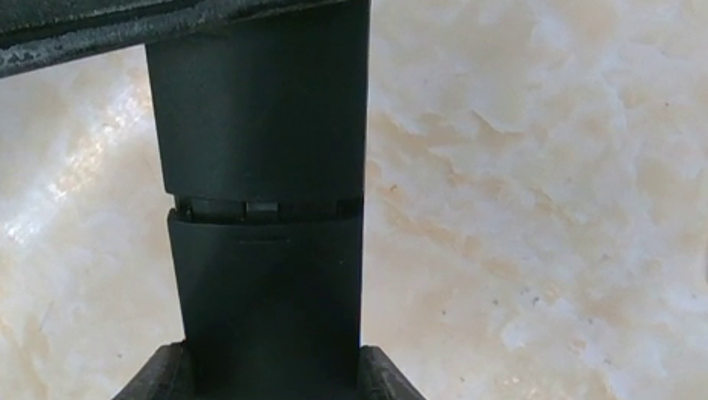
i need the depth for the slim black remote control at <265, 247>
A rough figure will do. Roughly 12 centimeters from the viewpoint.
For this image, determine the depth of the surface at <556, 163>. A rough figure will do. That's 34 centimeters.
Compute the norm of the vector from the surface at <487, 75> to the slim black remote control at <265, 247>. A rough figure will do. It comes to 24 centimeters.
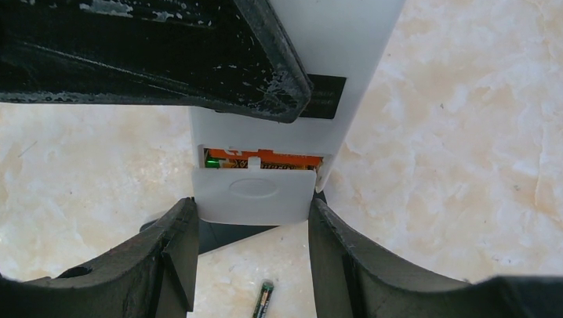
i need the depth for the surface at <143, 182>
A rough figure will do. Roughly 27 centimeters from the viewpoint.
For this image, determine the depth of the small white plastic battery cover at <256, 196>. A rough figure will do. That's 13 centimeters.
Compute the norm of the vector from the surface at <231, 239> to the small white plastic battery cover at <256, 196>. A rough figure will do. It comes to 15 centimeters.
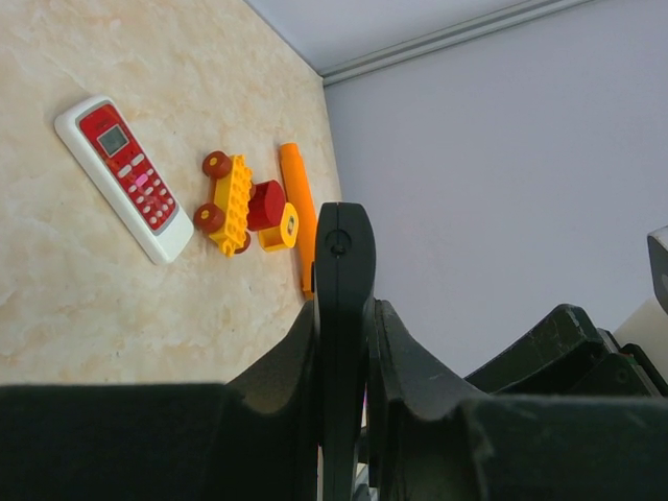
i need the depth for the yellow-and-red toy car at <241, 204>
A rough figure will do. Roughly 47 centimeters from the viewpoint.
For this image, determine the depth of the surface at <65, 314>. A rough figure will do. That's 30 centimeters.
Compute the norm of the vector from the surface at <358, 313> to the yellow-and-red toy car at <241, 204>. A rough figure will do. It comes to 39 centimeters.
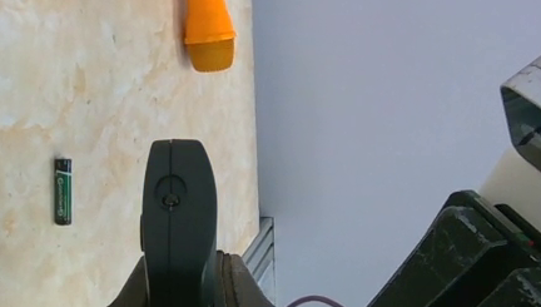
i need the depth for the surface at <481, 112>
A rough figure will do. Roughly 77 centimeters from the viewpoint.
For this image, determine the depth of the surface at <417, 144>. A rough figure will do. That's 80 centimeters.
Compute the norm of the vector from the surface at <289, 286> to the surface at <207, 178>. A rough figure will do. It comes to 84 centimeters.
